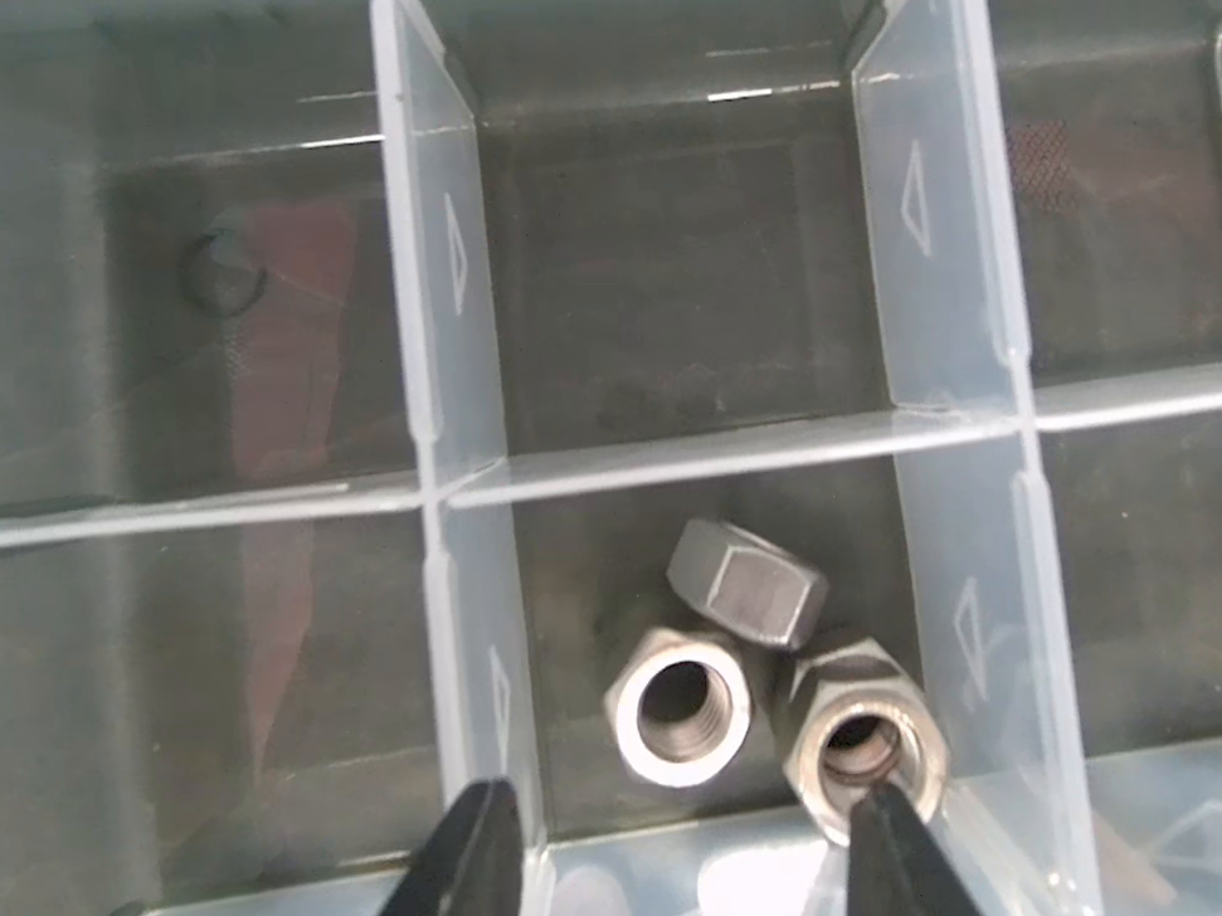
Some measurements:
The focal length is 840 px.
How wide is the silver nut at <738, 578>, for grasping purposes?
0.016 m.
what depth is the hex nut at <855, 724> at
0.138 m.
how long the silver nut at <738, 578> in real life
0.028 m.
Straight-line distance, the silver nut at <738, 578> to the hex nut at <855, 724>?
0.029 m.
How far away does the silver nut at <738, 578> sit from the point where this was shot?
0.140 m.
